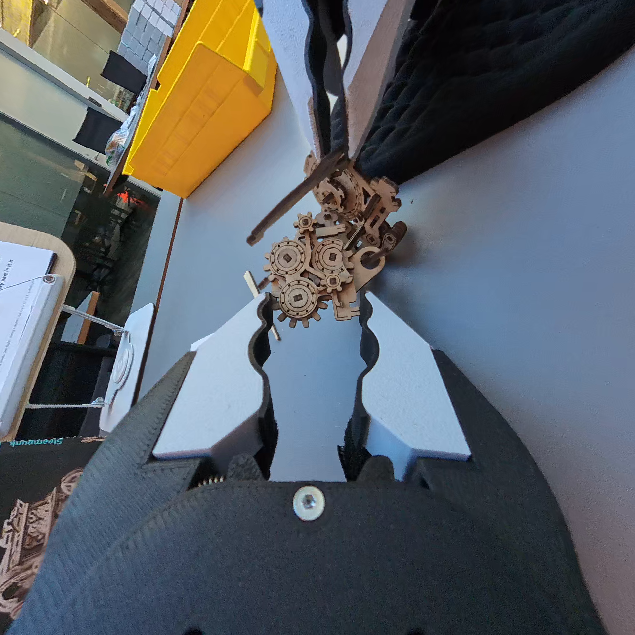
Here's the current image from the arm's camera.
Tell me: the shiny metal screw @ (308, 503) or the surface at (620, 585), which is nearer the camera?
The shiny metal screw @ (308, 503).
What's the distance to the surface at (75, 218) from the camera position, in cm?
356 centimetres.
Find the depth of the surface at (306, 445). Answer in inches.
7 inches.
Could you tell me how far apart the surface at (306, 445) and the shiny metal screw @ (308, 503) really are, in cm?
14 centimetres.
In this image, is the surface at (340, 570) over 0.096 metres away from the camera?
Nope.
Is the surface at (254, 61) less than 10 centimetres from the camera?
Nope.
